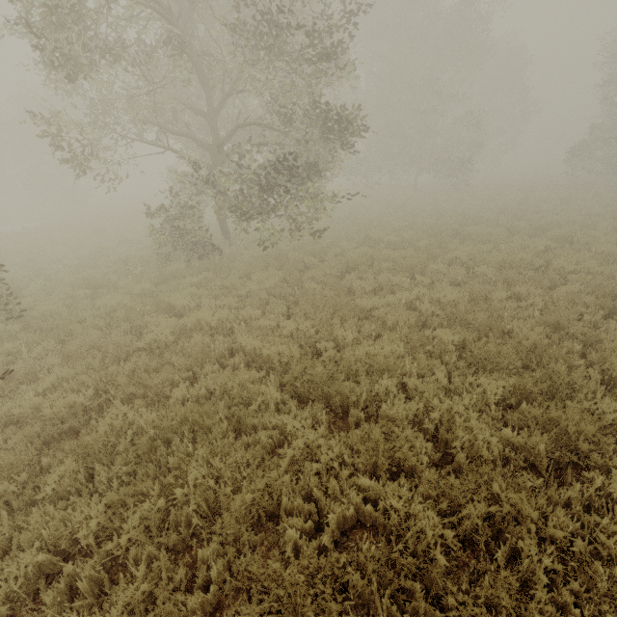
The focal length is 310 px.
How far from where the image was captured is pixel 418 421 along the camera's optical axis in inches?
174

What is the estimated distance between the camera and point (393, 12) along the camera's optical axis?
22625 millimetres

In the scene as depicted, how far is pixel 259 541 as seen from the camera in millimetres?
3328

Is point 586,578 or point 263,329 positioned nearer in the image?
point 586,578

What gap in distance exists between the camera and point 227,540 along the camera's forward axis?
321 cm

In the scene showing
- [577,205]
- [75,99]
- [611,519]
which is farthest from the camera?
[75,99]

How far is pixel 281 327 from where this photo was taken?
7.23 metres

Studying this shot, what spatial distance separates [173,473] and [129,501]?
0.46 meters

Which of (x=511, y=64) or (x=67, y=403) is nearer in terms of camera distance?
(x=67, y=403)

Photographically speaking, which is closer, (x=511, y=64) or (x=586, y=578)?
(x=586, y=578)

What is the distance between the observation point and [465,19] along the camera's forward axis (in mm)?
22297

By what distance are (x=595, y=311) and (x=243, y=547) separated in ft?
26.4

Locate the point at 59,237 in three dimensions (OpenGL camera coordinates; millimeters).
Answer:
(-15374, 4371, -19031)

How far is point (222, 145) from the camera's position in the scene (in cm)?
1102

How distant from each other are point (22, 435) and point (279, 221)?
52.4 feet

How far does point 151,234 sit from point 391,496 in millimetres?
11594

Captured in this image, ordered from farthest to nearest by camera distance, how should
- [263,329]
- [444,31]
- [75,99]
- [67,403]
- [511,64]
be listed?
[511,64] > [75,99] > [444,31] > [263,329] > [67,403]

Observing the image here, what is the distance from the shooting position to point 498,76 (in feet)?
105

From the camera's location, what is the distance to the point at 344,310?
7277 millimetres

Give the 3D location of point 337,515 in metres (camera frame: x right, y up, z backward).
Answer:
(0.31, -2.20, -3.28)

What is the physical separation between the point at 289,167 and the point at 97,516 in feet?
27.9
